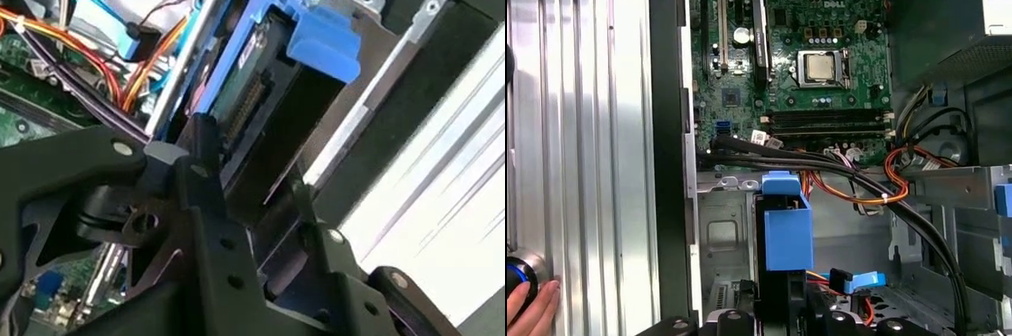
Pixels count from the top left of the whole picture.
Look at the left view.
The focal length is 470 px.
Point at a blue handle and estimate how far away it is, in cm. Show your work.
Position in the image: (323, 42)
Endpoints: (295, 27), (359, 55)
Apparent size = √((359 − 295)² + (55 − 27)²) = 70 px
True size ≈ 1.8 cm
Depth = focal length × true size / apparent size = 470 × 1.8 / 70 = 12.1 cm
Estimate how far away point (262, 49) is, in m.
0.14
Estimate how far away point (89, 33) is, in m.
0.36
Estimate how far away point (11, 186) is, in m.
0.08
